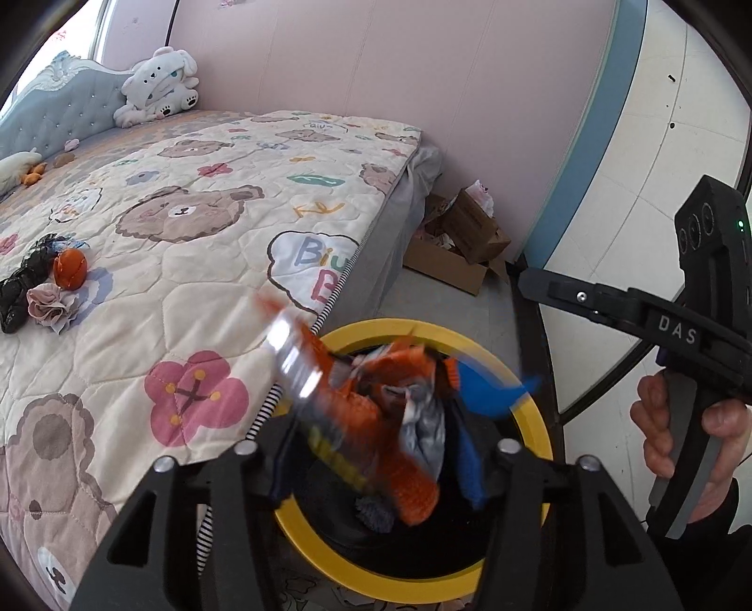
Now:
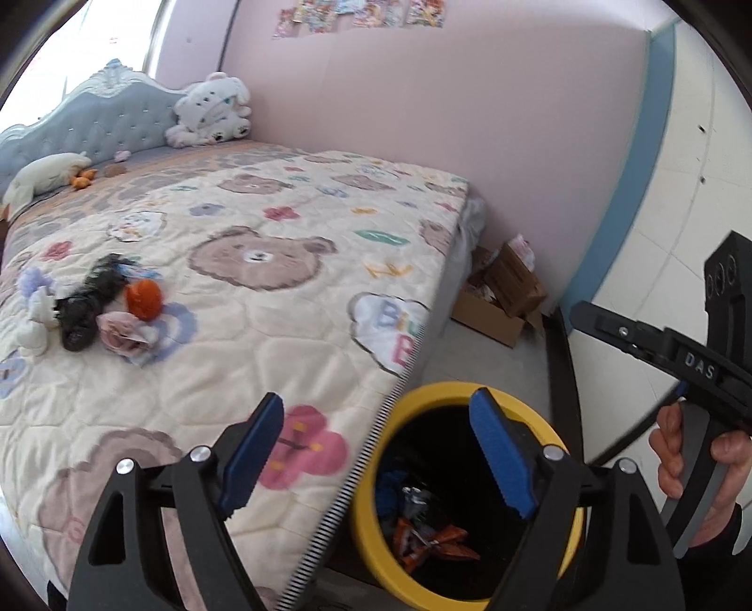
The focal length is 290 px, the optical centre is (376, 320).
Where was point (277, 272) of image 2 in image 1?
[198, 222]
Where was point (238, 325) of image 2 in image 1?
[151, 277]
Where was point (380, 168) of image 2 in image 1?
[329, 122]
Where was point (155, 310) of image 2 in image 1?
[79, 278]
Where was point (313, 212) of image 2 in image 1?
[248, 165]
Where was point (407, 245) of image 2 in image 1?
[342, 185]
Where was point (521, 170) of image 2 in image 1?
[478, 118]
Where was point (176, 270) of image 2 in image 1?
[104, 237]
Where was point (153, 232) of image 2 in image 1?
[90, 208]
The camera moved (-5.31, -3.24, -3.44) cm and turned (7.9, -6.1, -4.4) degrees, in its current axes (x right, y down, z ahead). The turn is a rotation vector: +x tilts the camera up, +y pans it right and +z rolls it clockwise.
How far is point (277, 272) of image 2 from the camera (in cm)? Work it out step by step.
Match in image 1: (198, 222)
Lens distortion: too large to triangulate
Estimated depth ≈ 39.0 cm
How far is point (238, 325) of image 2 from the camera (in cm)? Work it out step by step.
Match in image 1: (151, 277)
Lens distortion: too large to triangulate
Estimated depth ≈ 29.1 cm
